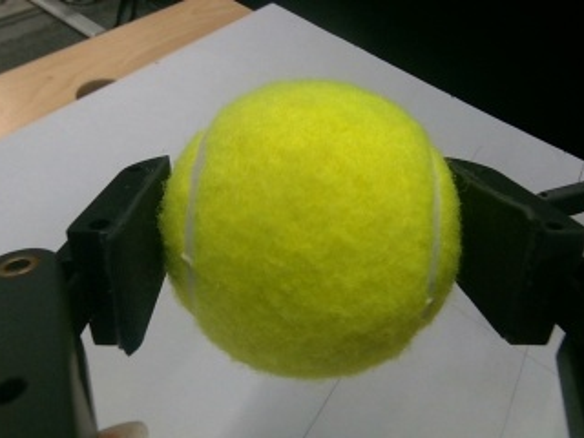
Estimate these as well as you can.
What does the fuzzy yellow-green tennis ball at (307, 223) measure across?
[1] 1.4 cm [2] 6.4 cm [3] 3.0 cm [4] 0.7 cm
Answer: 2
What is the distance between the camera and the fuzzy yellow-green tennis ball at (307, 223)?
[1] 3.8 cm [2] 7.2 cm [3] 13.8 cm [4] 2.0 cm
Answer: 2
